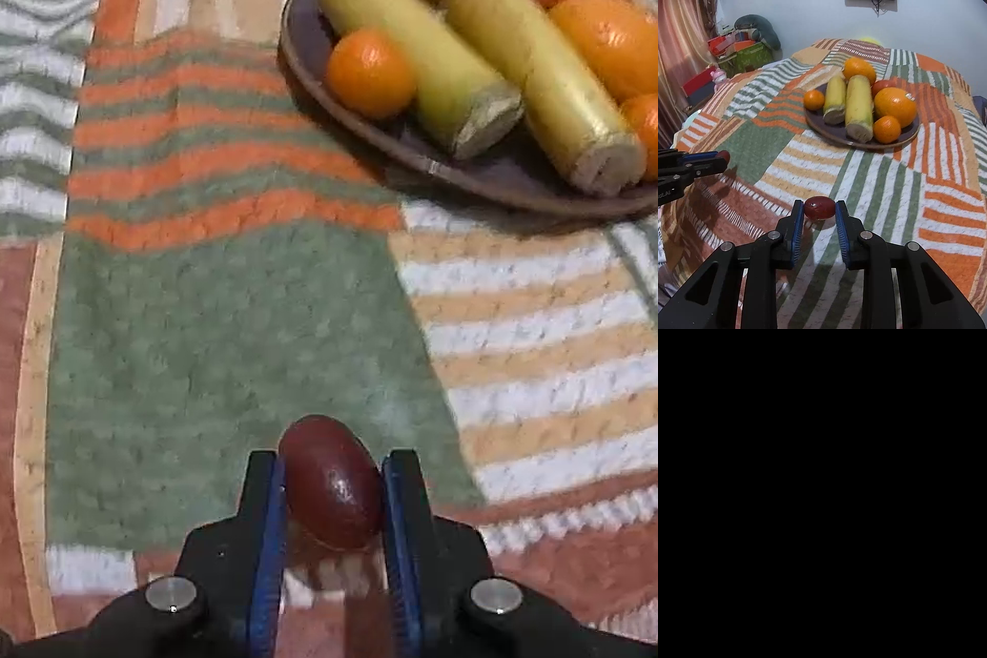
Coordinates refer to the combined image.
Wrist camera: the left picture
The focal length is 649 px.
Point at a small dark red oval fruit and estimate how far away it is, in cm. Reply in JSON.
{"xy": [330, 484], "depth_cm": 11.9}
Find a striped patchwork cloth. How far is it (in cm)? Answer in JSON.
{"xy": [179, 302], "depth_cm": 18.7}
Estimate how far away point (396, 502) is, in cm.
10.3
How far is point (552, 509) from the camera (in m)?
0.159
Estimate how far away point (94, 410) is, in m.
0.154
